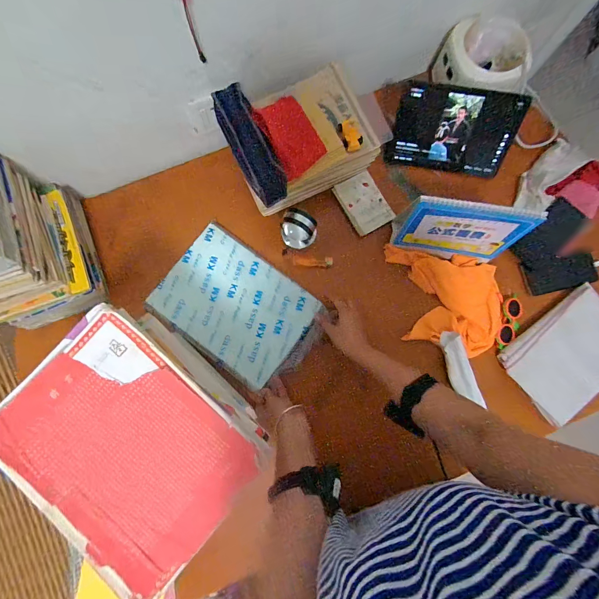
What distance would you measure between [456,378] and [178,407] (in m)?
0.506

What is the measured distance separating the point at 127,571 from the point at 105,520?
0.192 ft

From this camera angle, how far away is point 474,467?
382 millimetres

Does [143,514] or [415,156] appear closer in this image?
[143,514]

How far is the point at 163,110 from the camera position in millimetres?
702

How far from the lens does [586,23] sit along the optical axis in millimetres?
693

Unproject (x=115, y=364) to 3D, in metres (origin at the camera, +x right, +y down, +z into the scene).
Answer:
(-0.230, 0.081, 0.387)

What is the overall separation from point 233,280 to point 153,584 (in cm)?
46.3

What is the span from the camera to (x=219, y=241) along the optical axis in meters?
0.647

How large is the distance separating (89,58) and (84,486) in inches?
30.78

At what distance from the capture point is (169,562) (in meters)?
0.348

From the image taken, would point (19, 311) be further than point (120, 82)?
No

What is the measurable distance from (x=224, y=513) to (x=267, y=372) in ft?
0.884

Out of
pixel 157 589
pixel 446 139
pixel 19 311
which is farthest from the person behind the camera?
pixel 446 139

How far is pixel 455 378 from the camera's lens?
1.980 ft

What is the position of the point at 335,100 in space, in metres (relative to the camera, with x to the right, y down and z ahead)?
(0.069, -0.385, 0.599)

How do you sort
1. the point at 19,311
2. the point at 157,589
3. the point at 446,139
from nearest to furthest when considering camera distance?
the point at 157,589 → the point at 19,311 → the point at 446,139

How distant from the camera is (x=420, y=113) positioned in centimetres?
61.8

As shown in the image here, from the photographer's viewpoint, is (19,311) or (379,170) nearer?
(19,311)

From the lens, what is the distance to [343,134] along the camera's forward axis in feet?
1.895

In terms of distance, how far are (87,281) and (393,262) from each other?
60.7 cm

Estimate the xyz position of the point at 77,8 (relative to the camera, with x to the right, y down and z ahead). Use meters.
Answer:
(-0.427, -0.559, 0.593)

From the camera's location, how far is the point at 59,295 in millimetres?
567
